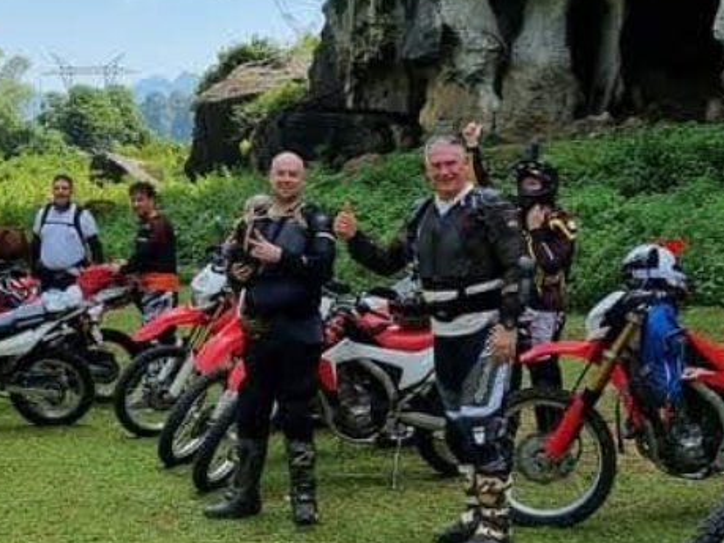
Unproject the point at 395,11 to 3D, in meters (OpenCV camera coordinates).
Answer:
(0.67, -5.52, 25.79)

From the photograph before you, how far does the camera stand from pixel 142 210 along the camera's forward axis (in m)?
8.51

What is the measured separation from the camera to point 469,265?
4840mm

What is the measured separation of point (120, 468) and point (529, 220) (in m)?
2.43

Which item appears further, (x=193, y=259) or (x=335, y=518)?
(x=193, y=259)

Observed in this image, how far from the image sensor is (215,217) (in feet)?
58.0

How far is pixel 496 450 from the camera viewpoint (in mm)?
4792

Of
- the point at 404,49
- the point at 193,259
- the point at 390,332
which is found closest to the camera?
the point at 390,332

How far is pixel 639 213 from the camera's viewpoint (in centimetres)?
1411

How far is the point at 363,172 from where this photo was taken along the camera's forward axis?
21753 millimetres

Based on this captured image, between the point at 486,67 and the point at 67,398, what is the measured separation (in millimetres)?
16446

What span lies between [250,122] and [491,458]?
27.6 m

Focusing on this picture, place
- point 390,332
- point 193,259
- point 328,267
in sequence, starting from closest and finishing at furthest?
1. point 328,267
2. point 390,332
3. point 193,259

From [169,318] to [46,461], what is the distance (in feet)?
3.57

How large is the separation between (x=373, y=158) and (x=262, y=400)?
62.2 feet

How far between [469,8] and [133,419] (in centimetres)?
1686

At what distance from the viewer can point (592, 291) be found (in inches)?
483

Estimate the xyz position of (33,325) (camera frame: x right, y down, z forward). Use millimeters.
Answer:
(-1951, 326, 7113)

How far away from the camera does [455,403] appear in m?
4.95

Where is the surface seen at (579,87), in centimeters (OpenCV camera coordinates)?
(388, -337, 2262)

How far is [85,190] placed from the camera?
96.9 ft

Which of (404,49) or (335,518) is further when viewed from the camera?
(404,49)

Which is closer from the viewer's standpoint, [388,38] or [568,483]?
[568,483]
